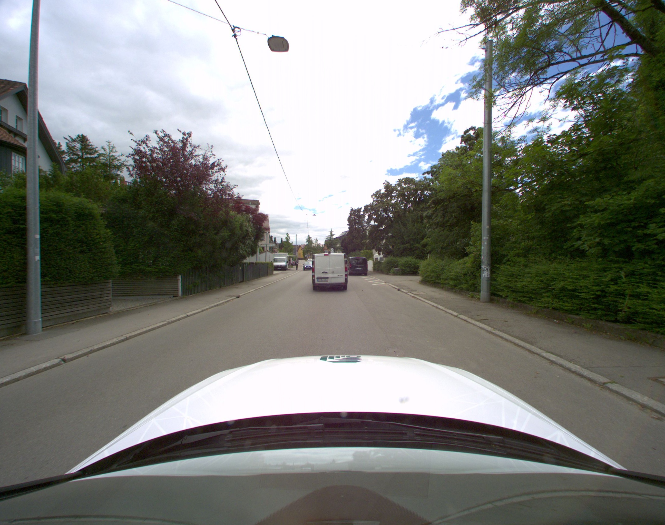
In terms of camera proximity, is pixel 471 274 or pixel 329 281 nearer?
pixel 471 274

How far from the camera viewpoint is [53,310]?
5.76 m

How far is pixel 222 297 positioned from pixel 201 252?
2.36 metres

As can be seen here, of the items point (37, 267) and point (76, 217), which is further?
point (76, 217)

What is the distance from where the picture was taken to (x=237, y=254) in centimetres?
1557

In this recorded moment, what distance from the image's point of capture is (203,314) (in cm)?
777

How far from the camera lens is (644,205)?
506 cm

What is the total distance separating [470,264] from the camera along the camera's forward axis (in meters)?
10.1

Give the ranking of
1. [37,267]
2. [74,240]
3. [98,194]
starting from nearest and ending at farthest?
[37,267] → [74,240] → [98,194]

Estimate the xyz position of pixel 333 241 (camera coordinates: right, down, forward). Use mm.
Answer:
(-765, -4269, 56299)

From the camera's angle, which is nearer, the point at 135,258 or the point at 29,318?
the point at 29,318

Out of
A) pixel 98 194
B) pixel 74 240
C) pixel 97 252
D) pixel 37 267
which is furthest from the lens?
pixel 98 194

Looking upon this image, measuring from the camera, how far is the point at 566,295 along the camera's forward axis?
20.1ft

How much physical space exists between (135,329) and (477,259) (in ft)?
35.7

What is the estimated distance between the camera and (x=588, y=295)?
5353 mm

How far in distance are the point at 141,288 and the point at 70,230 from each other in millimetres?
4739

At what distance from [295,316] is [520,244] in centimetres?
761

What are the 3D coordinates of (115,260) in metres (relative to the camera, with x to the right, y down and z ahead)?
(-6.45, -0.02, 7.22)

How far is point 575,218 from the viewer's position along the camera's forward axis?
19.3 ft

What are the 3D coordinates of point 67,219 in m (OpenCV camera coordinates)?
(-6.56, -1.01, 6.04)

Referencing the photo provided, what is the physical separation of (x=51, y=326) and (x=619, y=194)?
12.6m

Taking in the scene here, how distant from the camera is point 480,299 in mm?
9086

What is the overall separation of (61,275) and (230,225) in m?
8.07
